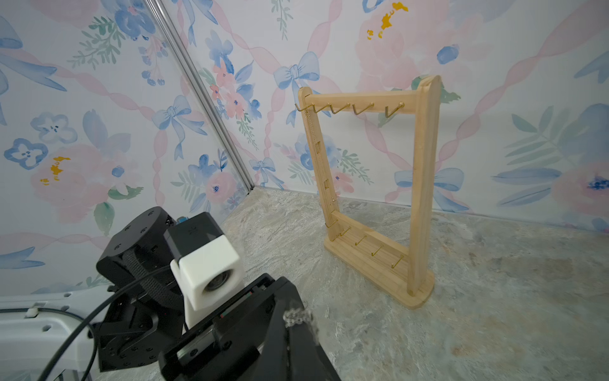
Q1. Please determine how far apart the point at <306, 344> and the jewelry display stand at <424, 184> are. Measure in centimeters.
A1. 28.0 centimetres

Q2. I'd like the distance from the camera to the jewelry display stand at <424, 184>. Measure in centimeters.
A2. 28.2 centimetres

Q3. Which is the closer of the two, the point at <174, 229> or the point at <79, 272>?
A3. The point at <174, 229>

